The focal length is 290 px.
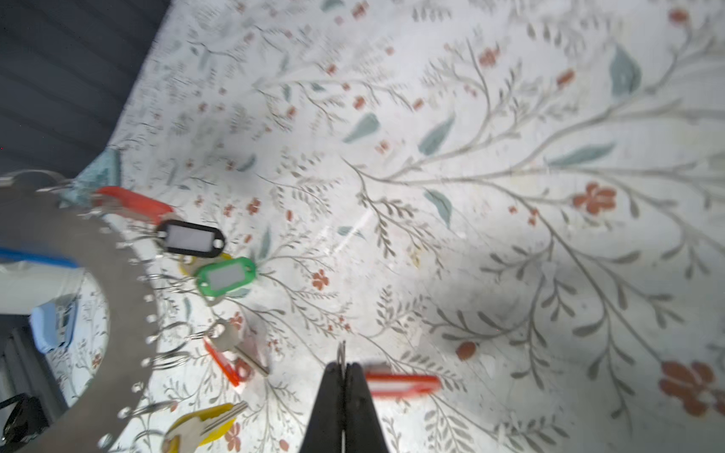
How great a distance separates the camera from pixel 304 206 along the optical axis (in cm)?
23.1

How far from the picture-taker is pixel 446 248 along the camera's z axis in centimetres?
17.1

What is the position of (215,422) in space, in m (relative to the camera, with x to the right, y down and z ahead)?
(-0.095, 0.117, 0.181)

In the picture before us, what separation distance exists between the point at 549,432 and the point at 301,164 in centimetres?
22.2

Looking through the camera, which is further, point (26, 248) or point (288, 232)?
point (288, 232)

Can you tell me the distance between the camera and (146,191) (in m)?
0.371

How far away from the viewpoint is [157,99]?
17.41 inches

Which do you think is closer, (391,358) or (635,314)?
(635,314)

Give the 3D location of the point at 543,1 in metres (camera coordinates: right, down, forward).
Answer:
(0.114, -0.134, 0.183)

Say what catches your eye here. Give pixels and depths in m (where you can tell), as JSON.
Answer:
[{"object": "keyring", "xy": [98, 250]}, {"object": "orange-red tag", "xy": [402, 384], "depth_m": 0.162}]

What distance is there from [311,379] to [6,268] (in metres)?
0.427

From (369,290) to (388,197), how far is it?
0.198 ft

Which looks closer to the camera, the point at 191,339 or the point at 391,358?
the point at 391,358

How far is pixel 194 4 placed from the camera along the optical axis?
47.6 cm

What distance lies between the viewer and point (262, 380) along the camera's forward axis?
0.677ft

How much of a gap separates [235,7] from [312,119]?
0.944ft

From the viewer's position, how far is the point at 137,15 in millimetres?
558

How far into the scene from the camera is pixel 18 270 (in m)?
0.332
